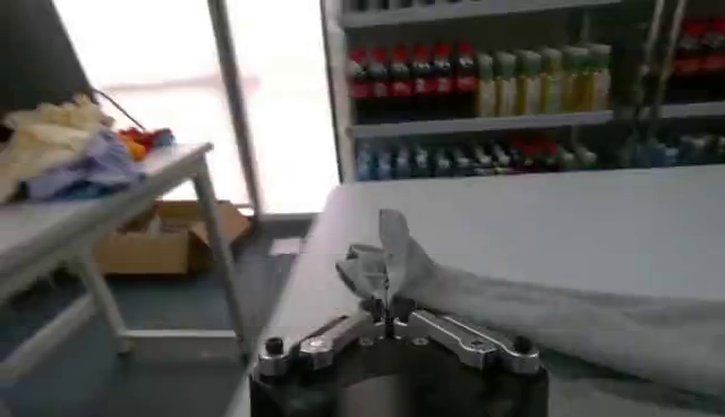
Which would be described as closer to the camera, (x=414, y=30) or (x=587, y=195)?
(x=587, y=195)

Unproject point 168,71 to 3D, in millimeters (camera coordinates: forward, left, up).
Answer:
(1958, 1031, 745)

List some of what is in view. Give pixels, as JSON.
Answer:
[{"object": "shirt", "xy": [545, 312]}]

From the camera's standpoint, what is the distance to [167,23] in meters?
1.858

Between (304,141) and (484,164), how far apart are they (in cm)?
103.9

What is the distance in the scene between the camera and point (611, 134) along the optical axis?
49.39 inches

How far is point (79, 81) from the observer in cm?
100.2

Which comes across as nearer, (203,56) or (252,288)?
(252,288)

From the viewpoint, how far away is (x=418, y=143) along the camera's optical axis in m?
1.534

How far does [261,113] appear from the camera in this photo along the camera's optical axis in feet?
6.499

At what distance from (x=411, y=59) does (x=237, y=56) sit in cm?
104.4

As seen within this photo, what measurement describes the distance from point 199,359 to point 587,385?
1.342 meters

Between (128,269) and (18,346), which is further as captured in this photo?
(128,269)

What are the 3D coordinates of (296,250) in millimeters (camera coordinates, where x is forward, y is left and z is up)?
(1947, 351, -196)

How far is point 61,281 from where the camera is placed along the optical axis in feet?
6.121

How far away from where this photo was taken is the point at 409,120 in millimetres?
1281

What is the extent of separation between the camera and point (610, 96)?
122.5 centimetres

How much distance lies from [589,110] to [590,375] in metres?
1.250
